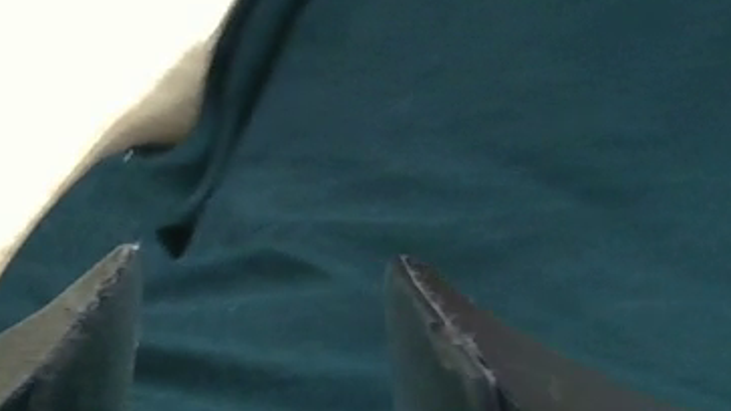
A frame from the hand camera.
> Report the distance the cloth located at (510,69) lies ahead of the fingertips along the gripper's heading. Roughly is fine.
8 centimeters
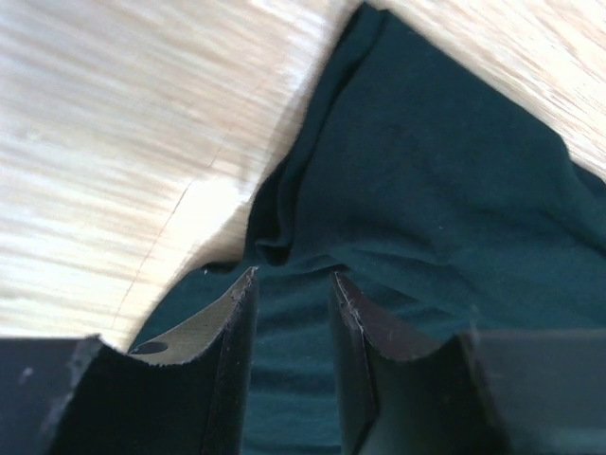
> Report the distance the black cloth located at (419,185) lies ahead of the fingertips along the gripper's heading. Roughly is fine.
6 centimeters
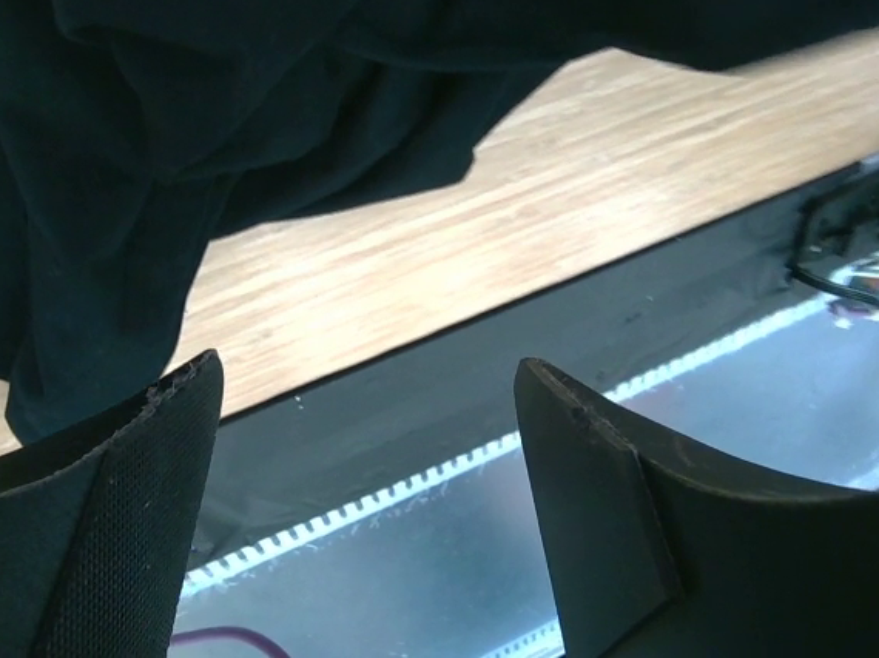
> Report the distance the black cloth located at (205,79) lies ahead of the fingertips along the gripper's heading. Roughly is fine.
4 centimeters
